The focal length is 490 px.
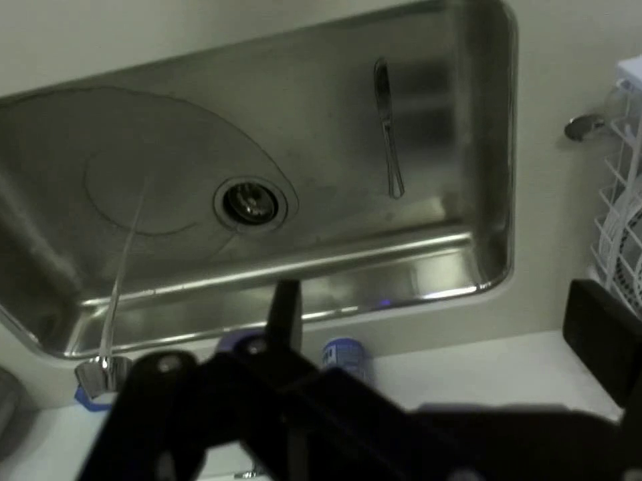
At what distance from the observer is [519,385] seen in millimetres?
683

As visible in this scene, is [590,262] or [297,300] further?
[590,262]

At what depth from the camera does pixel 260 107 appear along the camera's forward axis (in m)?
0.65

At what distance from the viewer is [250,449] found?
114 millimetres

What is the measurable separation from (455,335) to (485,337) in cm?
4.8

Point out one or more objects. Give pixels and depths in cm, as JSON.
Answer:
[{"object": "sink", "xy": [497, 168], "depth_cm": 60.2}, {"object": "knife", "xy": [386, 126], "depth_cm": 66.1}]

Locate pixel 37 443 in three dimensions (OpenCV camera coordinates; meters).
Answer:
(-0.458, 0.329, 0.811)

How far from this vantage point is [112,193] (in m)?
0.74

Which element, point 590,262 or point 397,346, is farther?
point 397,346

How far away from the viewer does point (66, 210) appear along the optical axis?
761 millimetres

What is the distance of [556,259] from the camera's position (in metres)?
0.64

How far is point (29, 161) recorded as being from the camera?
707 millimetres

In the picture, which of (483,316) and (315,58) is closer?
(315,58)

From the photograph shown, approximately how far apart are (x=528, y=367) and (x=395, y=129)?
1.284 feet

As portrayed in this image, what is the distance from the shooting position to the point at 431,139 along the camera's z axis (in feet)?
2.20

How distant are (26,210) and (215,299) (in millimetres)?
310

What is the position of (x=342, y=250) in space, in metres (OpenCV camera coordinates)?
(0.035, 0.017, 0.786)

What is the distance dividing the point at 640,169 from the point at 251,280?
0.56 metres
